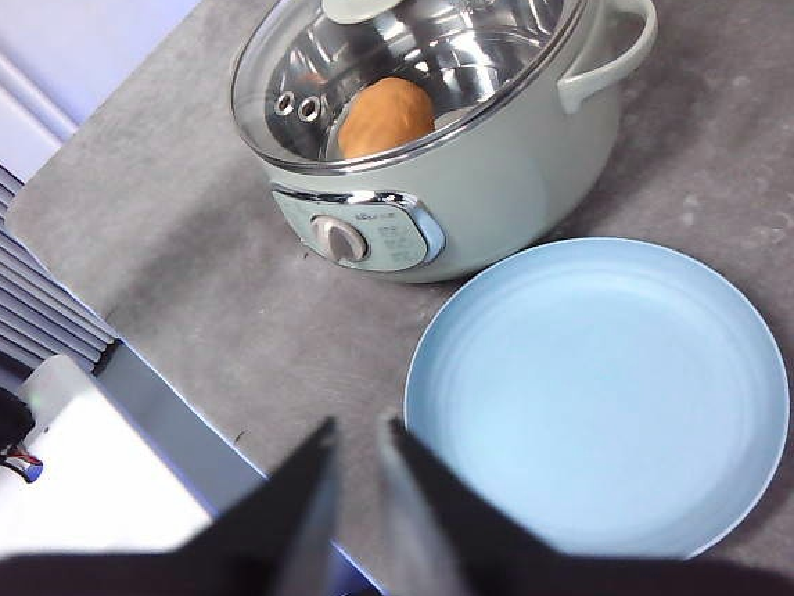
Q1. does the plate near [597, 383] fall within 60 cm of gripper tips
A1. Yep

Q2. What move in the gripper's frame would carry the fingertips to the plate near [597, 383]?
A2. Right 13.7 cm, then down 9.7 cm, then forward 20.6 cm

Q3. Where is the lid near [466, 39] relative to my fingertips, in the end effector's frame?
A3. Right 8.0 cm, then up 9.2 cm, then forward 40.0 cm

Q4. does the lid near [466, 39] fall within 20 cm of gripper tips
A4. Nope

